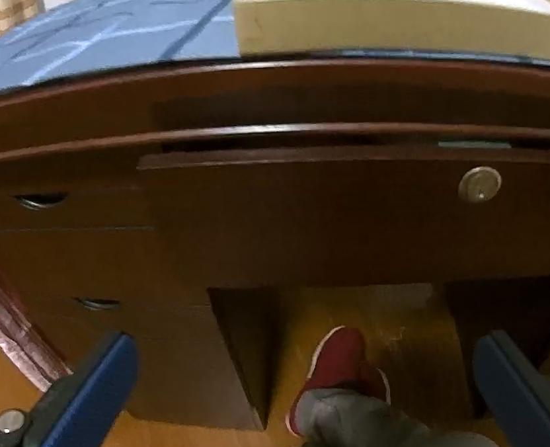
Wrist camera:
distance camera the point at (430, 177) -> 0.254 m.
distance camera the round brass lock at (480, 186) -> 0.254 m.
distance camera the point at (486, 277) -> 0.322 m.
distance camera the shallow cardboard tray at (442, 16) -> 0.197 m.
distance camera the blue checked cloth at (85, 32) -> 0.346 m.
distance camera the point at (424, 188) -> 0.260 m.
